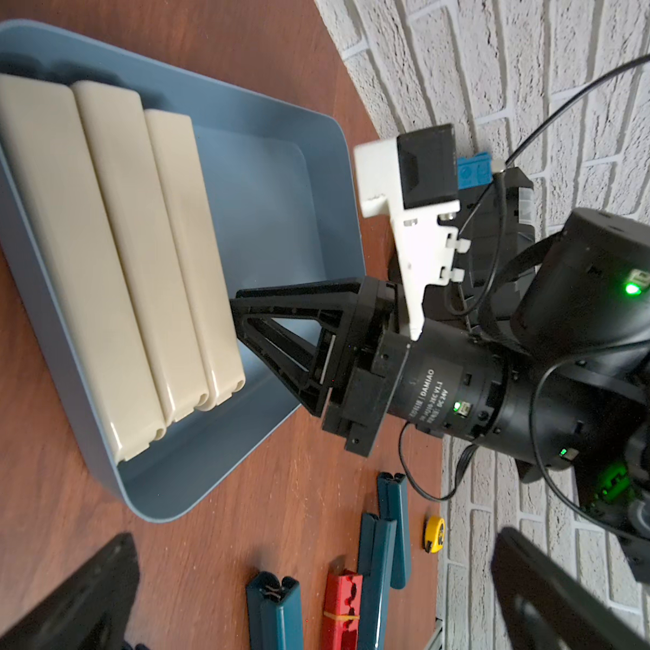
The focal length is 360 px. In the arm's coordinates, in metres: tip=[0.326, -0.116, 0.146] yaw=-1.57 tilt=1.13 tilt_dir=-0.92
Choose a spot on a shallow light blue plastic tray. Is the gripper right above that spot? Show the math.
Shallow light blue plastic tray: pixel (271, 147)
Spot straight below the gripper: (102, 481)
Offset right in the image ~ 0.135 m
Offset up in the image ~ 0.215 m
Image right, in the arm's axes = (cos(yaw), sin(yaw)) = (cos(-1.57), sin(-1.57)) = (0.001, -1.000)
Image up, in the arm's axes = (-sin(yaw), cos(yaw)) = (1.000, 0.001)
Move = offset right * image right + offset up * image up = 0.135 * (0.001, -1.000) + 0.215 * (1.000, 0.001) = (0.215, -0.135) m
Target = tip + move = (0.326, -0.116) + (0.215, -0.135) = (0.541, -0.251) m
Distance to move = sqrt(0.215**2 + (-0.135)**2) = 0.254 m
Lined up (within 0.02 m)? 0.254 >= 0.02, so no
